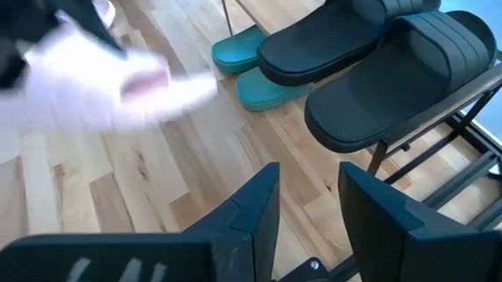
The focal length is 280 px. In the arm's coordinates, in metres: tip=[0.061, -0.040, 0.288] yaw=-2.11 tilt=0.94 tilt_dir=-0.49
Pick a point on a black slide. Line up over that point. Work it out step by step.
Black slide: at (458, 40)
Where the gripper would land: (308, 265)
Offset right in the picture ≈ 0.155 m
Offset up in the picture ≈ 0.179 m
Picture right, in the arm's axes = (cos(yaw), sin(yaw)) = (cos(-2.11), sin(-2.11)) = (-0.513, -0.858)
Picture up, in the arm's axes = (-sin(yaw), cos(yaw)) = (0.858, -0.513)
Move = offset right · picture right + offset up · picture up = 0.155 · (-0.513, -0.858) + 0.179 · (0.858, -0.513) = (0.074, -0.225) m
New position = tip + move = (0.061, -0.040) + (0.074, -0.225) = (0.135, -0.265) m
Distance to move = √(0.074² + (-0.225)²) = 0.237 m
Lined up to begin with (within 0.02 m)? 0.237 ≥ 0.02, so no
